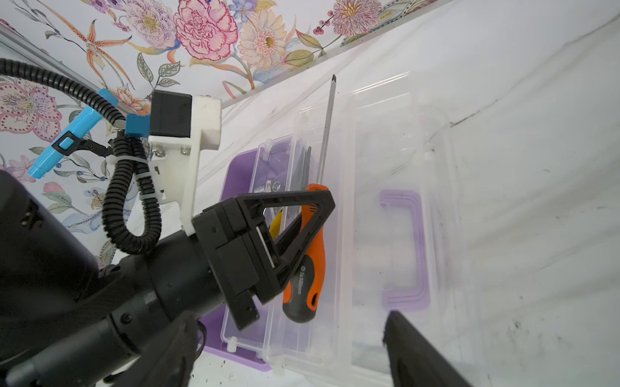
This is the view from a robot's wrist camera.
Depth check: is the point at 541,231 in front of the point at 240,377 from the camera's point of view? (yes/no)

Yes.

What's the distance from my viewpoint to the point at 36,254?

0.095 metres.

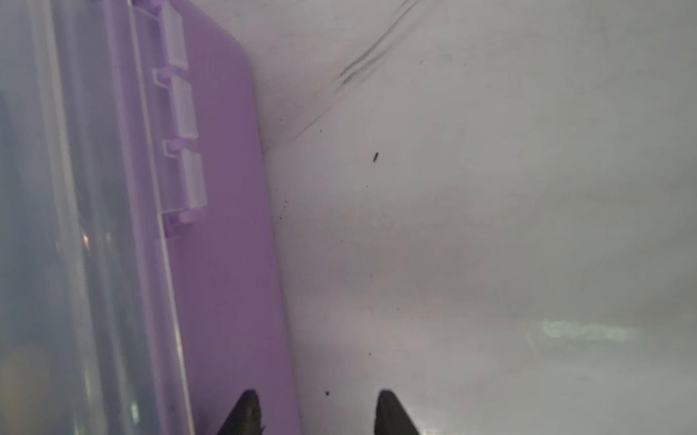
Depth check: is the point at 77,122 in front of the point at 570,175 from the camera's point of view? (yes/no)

Yes.

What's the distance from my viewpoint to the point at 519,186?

0.119 metres.

